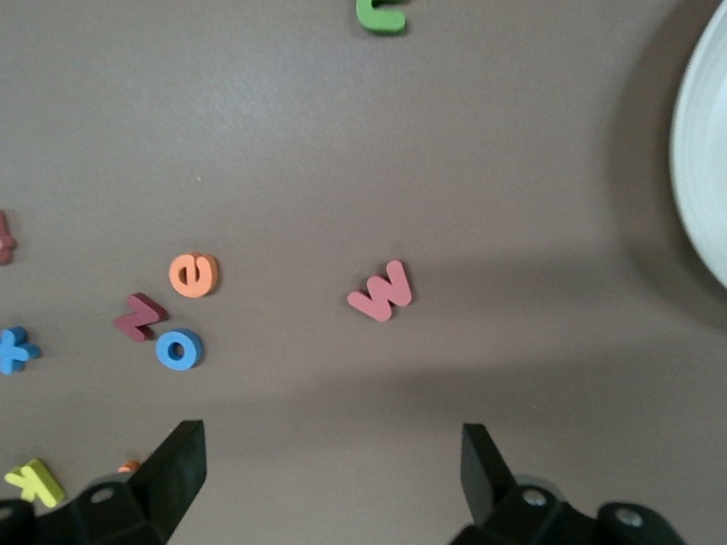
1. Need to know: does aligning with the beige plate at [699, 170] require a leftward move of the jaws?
No.
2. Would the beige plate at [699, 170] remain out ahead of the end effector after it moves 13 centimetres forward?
No.
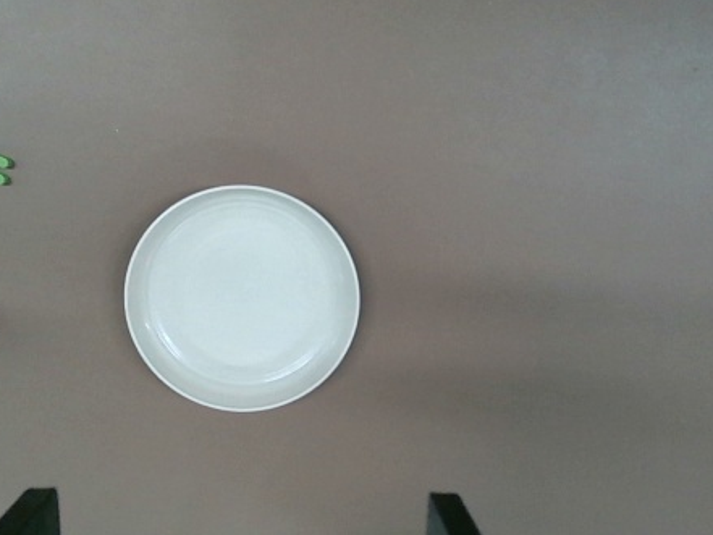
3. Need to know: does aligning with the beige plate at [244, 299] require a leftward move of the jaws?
Yes.
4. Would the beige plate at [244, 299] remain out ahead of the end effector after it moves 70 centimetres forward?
No.
